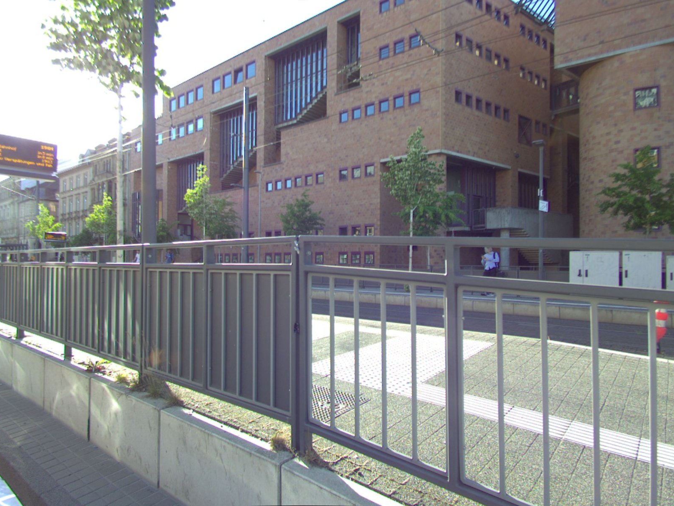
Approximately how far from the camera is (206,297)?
1549 cm

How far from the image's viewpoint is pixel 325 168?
33825 millimetres

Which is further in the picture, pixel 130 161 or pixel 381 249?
pixel 130 161

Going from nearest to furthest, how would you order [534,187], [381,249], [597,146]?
1. [597,146]
2. [381,249]
3. [534,187]

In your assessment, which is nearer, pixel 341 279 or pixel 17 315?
pixel 17 315

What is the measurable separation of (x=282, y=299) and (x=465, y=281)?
632 cm

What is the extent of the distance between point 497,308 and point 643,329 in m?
2.98

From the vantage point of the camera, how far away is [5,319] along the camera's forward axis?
186 inches

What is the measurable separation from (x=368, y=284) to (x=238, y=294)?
5.27 meters

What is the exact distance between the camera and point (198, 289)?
18734mm

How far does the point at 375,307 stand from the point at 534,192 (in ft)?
102

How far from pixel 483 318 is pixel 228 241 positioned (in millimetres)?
9417

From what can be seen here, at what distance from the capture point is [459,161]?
101 ft

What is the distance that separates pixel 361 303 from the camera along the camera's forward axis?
44.1 feet

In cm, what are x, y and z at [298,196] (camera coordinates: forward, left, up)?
(3563, 334, 465)

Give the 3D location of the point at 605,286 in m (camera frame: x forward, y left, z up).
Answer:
(12.03, -7.26, -0.89)

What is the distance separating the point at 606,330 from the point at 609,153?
21.2 meters

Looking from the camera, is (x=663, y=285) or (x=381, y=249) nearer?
(x=663, y=285)

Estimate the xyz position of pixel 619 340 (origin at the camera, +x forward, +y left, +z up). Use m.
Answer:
(7.70, -4.88, -1.47)

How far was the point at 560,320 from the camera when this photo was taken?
10.1m

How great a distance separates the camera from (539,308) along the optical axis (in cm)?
1048

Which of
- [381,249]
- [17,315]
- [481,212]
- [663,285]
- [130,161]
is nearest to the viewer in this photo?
[17,315]

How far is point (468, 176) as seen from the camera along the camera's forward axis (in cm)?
3230
